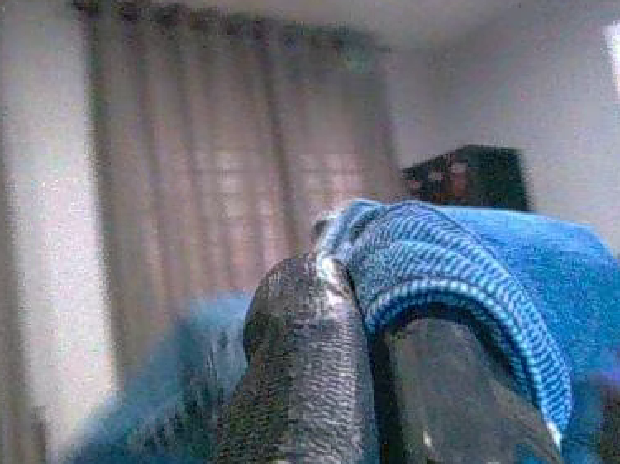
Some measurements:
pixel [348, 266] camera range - 8.6 cm
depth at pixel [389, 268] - 8.1 cm
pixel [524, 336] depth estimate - 7.5 cm
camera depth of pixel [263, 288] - 8.5 cm
